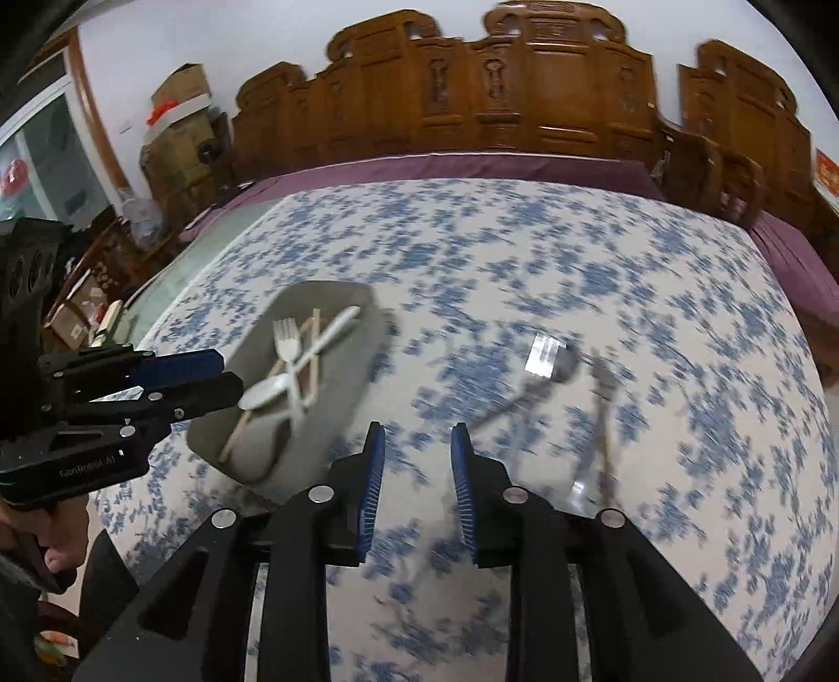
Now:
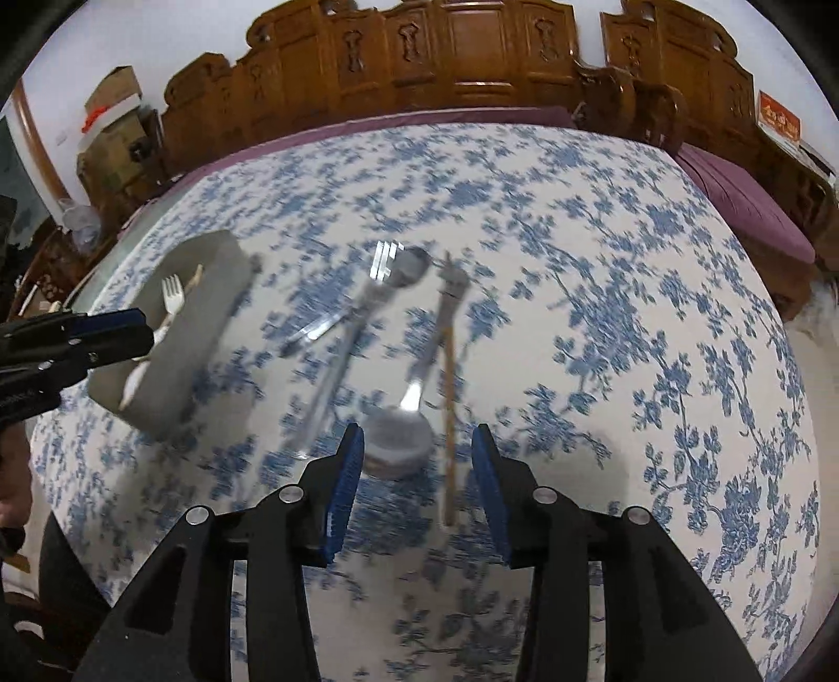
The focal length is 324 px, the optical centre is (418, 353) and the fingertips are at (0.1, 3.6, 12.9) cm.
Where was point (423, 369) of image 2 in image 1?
[586, 469]
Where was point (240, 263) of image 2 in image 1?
[377, 321]
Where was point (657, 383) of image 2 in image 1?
[741, 480]
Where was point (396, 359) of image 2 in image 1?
[561, 457]
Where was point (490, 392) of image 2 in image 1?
[635, 490]
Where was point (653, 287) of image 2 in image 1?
[745, 393]
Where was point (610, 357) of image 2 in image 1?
[714, 459]
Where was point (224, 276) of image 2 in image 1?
[364, 337]
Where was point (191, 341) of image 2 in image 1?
[334, 410]
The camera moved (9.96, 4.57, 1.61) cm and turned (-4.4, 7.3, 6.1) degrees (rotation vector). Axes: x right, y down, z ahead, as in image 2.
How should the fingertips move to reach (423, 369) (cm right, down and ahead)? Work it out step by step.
In image 1: (586, 469)
Lens distortion: too large to triangulate
Depth by eye ≈ 20.8 cm
Right of the camera = (x - centre x) * depth / focal length = (423 - 418) * 20.8 / 324 = 0.3 cm
Down from the camera = (y - centre y) * depth / focal length = (369 - 353) * 20.8 / 324 = 1.0 cm
Offset = (right, down, depth) - fingertips = (0.3, 1.0, 20.8) - (0.1, 3.6, 12.9) = (0.2, -2.6, 7.9) cm
Would the fingertips close on that exact spot? no
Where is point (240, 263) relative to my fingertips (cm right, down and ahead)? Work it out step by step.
In image 1: (377, 321)
Lens distortion: too large to triangulate
Depth by eye ≈ 27.9 cm
Right of the camera ≈ -17.7 cm
Down from the camera ≈ -9.1 cm
Offset = (right, down, depth) - fingertips = (-17.7, -9.1, 27.9) - (0.1, 3.6, 12.9) = (-17.8, -12.7, 15.0) cm
Would the fingertips close on that exact spot? no
